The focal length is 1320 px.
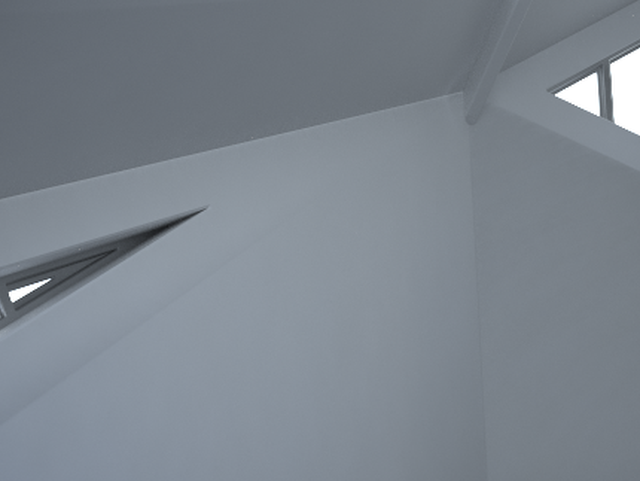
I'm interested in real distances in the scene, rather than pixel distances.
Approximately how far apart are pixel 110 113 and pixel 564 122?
29.1 feet

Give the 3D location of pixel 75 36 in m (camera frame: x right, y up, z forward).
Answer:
(-1.65, 1.38, 9.14)

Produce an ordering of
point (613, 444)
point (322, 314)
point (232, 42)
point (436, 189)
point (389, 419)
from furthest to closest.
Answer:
1. point (613, 444)
2. point (436, 189)
3. point (389, 419)
4. point (322, 314)
5. point (232, 42)

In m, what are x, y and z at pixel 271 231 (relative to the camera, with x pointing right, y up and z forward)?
(-0.45, 0.08, 12.45)

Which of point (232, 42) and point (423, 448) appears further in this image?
point (423, 448)

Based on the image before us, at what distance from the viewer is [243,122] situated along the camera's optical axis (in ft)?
40.3

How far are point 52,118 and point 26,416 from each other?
2106mm

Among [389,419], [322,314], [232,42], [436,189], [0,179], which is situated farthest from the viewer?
[436,189]

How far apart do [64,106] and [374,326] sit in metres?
5.42

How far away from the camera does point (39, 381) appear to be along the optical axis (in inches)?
373

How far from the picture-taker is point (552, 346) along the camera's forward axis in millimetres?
17021

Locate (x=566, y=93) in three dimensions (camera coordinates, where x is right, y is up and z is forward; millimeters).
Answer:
(3469, 2078, 18389)

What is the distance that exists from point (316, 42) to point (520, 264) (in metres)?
5.79

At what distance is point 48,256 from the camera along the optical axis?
33.2ft

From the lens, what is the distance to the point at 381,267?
14.4 metres

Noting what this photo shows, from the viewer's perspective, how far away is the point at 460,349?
16.1 metres

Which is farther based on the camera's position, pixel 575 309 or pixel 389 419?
pixel 575 309

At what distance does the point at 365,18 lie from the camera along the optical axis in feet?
42.4

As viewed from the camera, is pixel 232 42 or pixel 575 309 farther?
pixel 575 309

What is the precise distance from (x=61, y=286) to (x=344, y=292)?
145 inches

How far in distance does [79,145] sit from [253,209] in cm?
251

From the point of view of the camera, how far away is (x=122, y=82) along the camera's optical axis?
10052 mm

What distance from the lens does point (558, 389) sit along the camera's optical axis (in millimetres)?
16954
